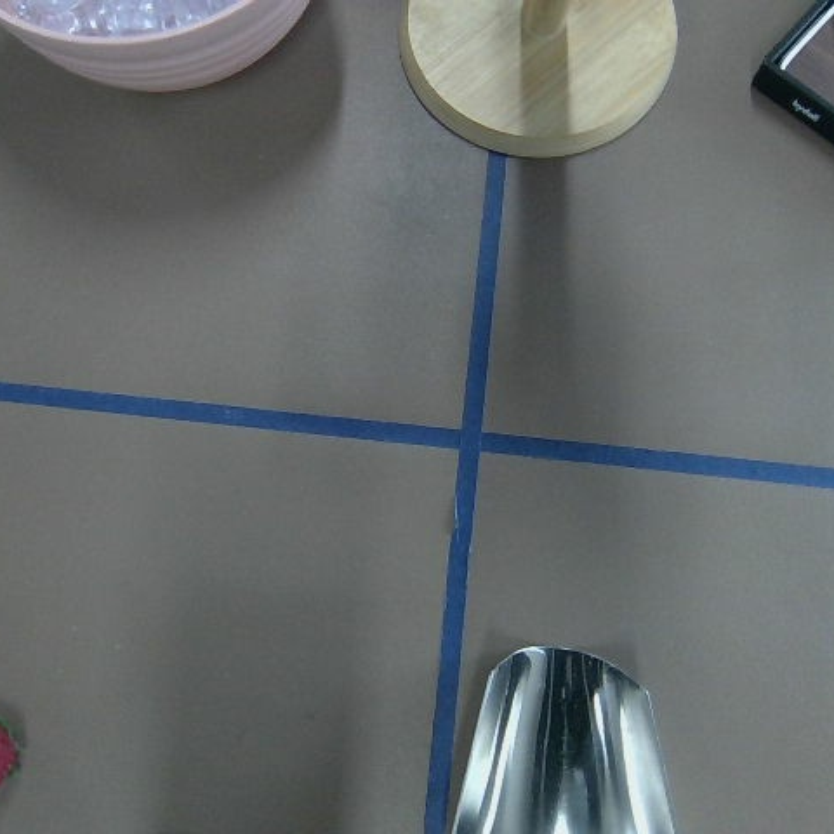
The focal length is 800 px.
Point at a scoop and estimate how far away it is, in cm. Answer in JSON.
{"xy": [562, 746], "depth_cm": 36.4}
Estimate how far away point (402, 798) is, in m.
0.372
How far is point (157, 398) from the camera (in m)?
0.416
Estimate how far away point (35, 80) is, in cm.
45.9
